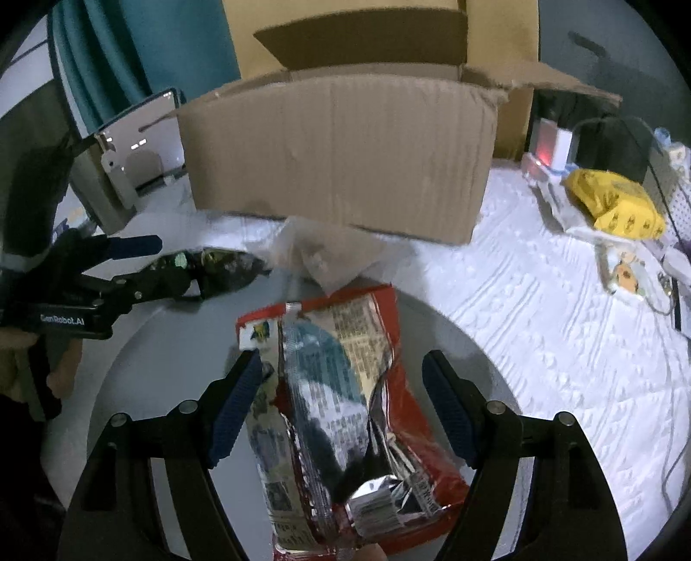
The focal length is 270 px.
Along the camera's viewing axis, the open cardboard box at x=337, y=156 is 6.4 in out.
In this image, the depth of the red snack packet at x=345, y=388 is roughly 4.0 in.
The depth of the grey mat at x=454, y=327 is 5.9 in.
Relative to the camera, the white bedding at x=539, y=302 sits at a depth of 5.9 in.
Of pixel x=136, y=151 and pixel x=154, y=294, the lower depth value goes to pixel x=154, y=294.
